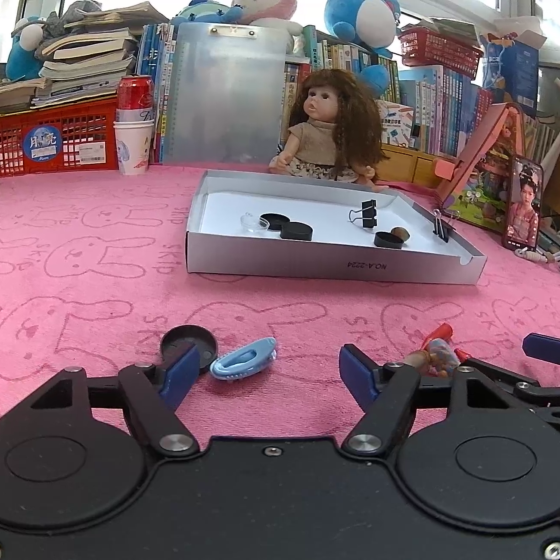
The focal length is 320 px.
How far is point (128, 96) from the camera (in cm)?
44.9
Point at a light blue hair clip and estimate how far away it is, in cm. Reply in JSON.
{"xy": [244, 359], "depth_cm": 17.2}
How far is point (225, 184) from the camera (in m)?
0.445
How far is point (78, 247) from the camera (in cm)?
27.5
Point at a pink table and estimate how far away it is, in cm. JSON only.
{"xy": [59, 302], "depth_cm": 20.1}
